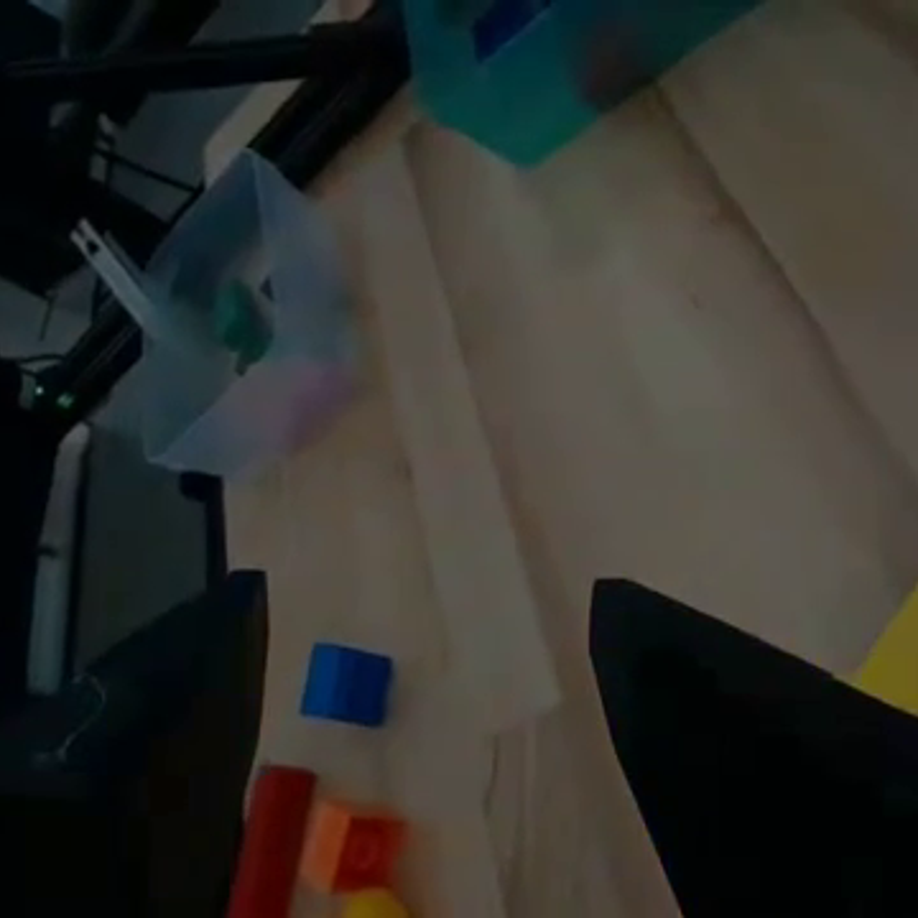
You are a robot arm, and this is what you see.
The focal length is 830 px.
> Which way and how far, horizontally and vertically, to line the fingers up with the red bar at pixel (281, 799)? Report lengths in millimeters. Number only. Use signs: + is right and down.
-46, 220
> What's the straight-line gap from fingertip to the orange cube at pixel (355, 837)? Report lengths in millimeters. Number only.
254
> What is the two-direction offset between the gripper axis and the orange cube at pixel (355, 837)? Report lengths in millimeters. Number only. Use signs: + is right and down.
-12, 198
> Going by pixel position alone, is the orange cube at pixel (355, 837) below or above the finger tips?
below
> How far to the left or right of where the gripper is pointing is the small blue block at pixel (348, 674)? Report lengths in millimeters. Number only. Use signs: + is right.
-16
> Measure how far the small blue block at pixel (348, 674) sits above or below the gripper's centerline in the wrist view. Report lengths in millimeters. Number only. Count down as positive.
156
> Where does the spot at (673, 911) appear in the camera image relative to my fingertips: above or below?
below
